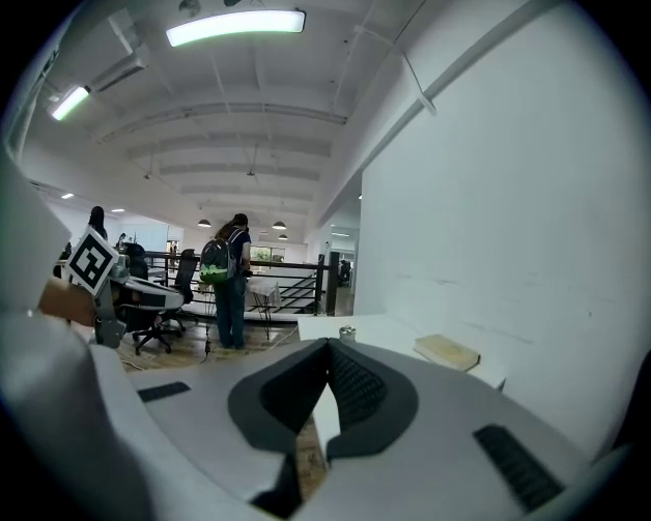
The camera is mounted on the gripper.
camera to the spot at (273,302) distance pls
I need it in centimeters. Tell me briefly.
In camera coordinates, the spot at (273,302) has a depth of 213.1 centimeters.
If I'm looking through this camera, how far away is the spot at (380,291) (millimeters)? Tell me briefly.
The distance between the lens and the spot at (380,291) is 1143 millimeters.
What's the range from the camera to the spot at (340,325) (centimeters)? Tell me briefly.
The distance from the camera to the spot at (340,325) is 83.0 centimeters.
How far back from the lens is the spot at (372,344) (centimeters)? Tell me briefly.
The spot at (372,344) appears at a camera distance of 62.8 centimeters.
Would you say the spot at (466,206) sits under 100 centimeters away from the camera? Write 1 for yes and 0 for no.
1
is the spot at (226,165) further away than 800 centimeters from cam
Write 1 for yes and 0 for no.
0
